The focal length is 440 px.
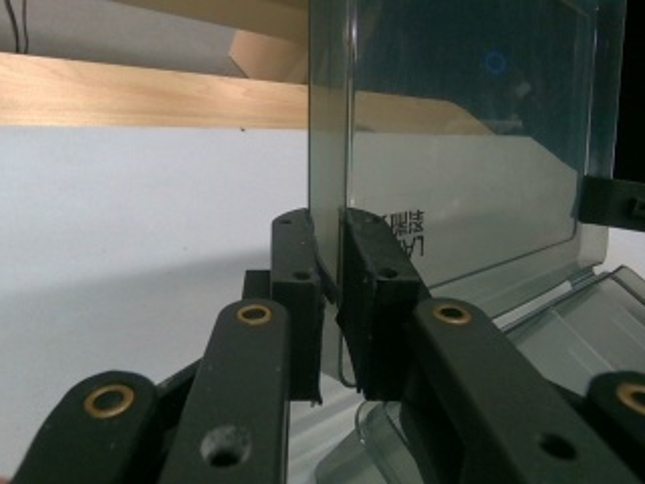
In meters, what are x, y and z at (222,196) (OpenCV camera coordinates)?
(-0.046, -0.021, 0.196)

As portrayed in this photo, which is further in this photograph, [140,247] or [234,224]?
[234,224]

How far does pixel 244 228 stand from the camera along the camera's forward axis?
0.19 metres

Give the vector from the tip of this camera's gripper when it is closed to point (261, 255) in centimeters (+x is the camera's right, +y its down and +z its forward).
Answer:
(-2.5, 0.3, 6.8)

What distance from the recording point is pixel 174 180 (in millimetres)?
189

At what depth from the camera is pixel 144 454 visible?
51mm

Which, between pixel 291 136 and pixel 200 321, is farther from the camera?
pixel 291 136

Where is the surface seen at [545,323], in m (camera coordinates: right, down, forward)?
(0.079, 0.029, 0.164)

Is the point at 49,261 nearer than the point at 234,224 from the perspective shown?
Yes

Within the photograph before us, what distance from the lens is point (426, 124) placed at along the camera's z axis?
0.17 m

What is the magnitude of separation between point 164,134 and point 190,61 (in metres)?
1.93

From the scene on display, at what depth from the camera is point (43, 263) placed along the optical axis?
0.13 metres

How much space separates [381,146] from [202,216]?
79mm

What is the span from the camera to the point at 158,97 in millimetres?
274

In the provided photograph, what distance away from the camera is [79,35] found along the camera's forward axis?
164.3cm

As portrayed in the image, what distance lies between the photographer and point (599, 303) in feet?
0.67

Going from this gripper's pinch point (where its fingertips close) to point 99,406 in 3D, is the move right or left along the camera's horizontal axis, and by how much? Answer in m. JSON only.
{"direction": "left", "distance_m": 0.028}

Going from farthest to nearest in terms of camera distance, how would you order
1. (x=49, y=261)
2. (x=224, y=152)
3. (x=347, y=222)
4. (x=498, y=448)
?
(x=224, y=152)
(x=49, y=261)
(x=347, y=222)
(x=498, y=448)

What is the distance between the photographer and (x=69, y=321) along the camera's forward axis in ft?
0.40

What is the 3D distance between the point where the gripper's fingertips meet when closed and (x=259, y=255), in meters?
0.07

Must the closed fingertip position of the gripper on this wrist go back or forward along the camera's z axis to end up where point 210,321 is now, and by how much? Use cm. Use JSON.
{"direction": "forward", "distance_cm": 3.3}

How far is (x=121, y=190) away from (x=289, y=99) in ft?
0.72

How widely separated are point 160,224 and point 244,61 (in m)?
2.12

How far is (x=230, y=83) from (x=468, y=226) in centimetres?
22.6

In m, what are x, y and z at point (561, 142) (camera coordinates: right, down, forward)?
(0.117, -0.049, 0.227)

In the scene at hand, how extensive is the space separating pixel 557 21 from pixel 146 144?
20.0 cm

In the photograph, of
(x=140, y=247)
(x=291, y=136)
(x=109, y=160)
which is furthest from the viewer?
(x=291, y=136)
